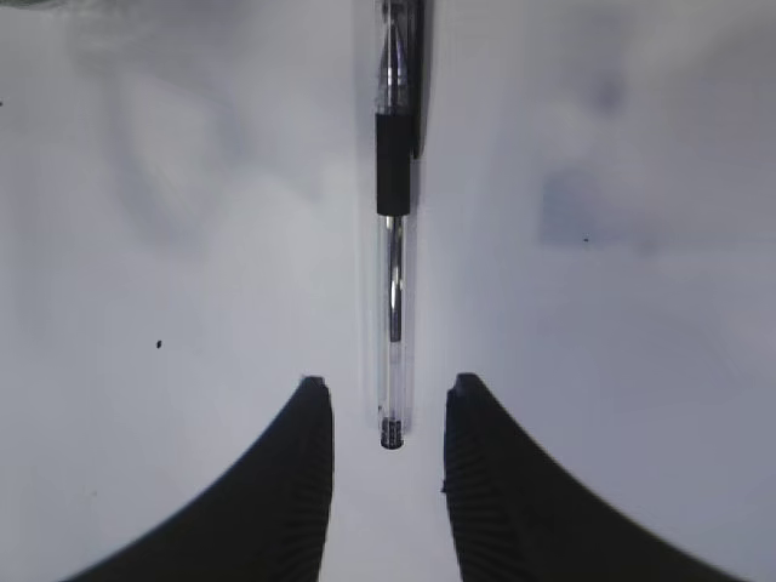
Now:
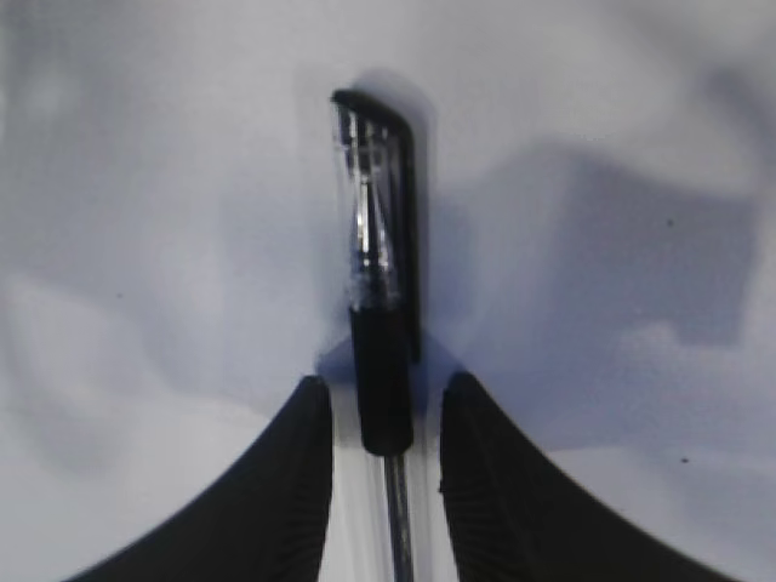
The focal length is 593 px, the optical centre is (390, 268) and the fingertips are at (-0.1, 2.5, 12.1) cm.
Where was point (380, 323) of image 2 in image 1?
[394, 120]
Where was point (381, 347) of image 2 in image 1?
[394, 137]
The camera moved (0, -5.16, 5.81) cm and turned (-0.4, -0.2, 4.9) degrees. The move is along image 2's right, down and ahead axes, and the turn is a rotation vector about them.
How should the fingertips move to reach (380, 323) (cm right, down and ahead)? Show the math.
In image 1: (394, 120)
Lens distortion: small
Corrected for the turn = (394, 120) rotated by (0.4, 0.2, -4.9) degrees = (383, 116)
Shift in y = 116 - 323 = -207 px
Pixels from centre = 116 - 268 = -152 px
Depth = (focal length * move down - pixels from centre * move ahead) / shift = (593 * (-5.16) - (-152) * 5.81) / (-207) = (-3059.88 - (-883.12)) / (-207) = -2176.76 / (-207) = 10.5 cm
Right of the camera = (x - centre x) * depth / focal length = (380 - 390) * 10.5 / 593 = -0.2 cm
Down from the camera = (y - centre y) * depth / focal length = (323 - 268) * 10.5 / 593 = 1.0 cm
Offset = (right, down, depth) - fingertips = (-0.2, 1.0, 10.5) - (-0.1, 2.5, 12.1) = (-0.1, -1.5, -1.6) cm
Between the fingers? no
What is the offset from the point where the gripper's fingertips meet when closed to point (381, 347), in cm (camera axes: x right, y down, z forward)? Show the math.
In image 1: (394, 137)
Lens distortion: small
Corrected for the turn = (394, 137) rotated by (0.4, 0.2, -4.9) degrees = (385, 133)
Shift in y = 133 - 347 = -214 px
Pixels from centre = 133 - 268 = -135 px
Depth = (focal length * move down - pixels from centre * move ahead) / shift = (593 * (-5.16) - (-135) * 5.81) / (-214) = (-3059.88 - (-784.35)) / (-214) = -2275.53 / (-214) = 10.6 cm
Right of the camera = (x - centre x) * depth / focal length = (381 - 390) * 10.6 / 593 = -0.2 cm
Down from the camera = (y - centre y) * depth / focal length = (347 - 268) * 10.6 / 593 = 1.4 cm
Offset = (right, down, depth) - fingertips = (-0.2, 1.4, 10.6) - (-0.1, 2.5, 12.1) = (-0.1, -1.1, -1.5) cm
Between the fingers? maybe
